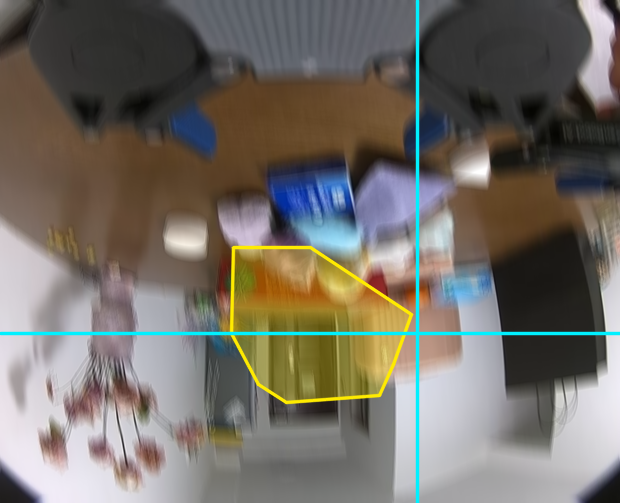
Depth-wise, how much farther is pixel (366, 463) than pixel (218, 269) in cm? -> 222 centimetres farther.
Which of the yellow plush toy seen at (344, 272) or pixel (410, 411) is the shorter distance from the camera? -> That's the yellow plush toy seen at (344, 272).
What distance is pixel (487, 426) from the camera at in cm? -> Roughly 237 centimetres from the viewpoint.
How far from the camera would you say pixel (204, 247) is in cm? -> Around 37 centimetres.
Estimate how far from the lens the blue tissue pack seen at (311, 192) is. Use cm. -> 26 centimetres or so.
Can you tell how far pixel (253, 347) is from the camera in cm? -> I'd say 302 centimetres.
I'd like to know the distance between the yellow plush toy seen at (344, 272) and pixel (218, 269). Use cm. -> The distance is about 32 centimetres.
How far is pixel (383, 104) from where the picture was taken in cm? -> Around 20 centimetres.
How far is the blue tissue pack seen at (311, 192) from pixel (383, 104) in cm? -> Looks like 10 centimetres.
